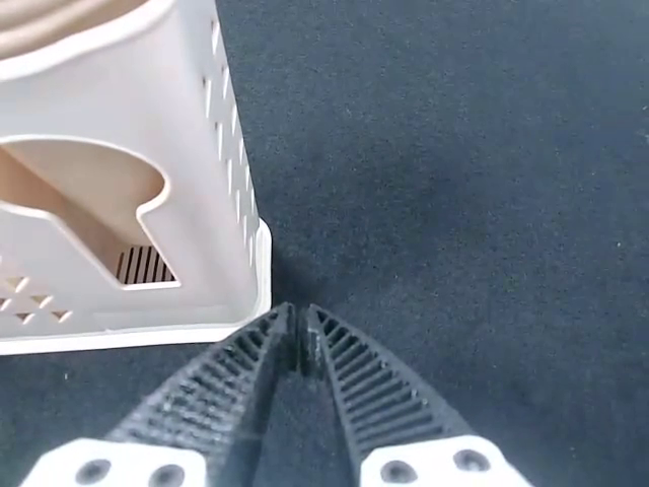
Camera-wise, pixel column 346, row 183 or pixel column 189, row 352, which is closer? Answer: pixel column 189, row 352
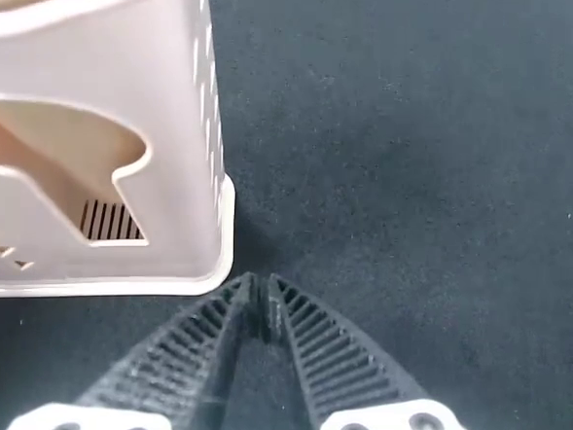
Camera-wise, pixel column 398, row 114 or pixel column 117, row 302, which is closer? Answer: pixel column 117, row 302
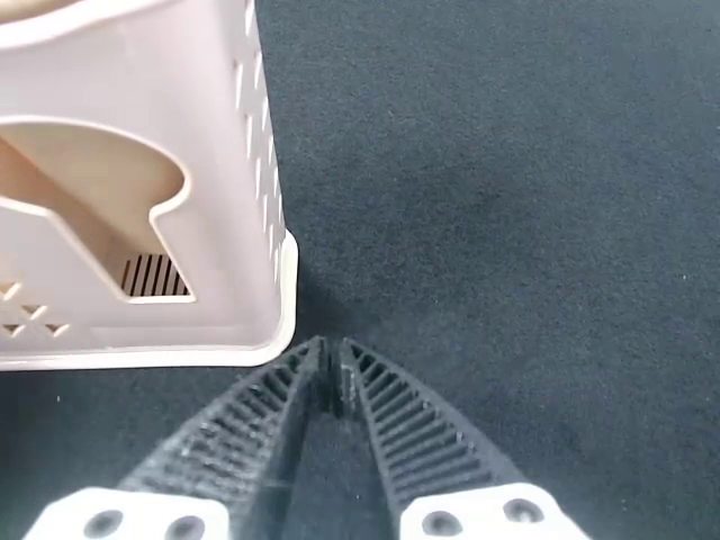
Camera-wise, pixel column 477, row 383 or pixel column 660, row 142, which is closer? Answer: pixel column 477, row 383
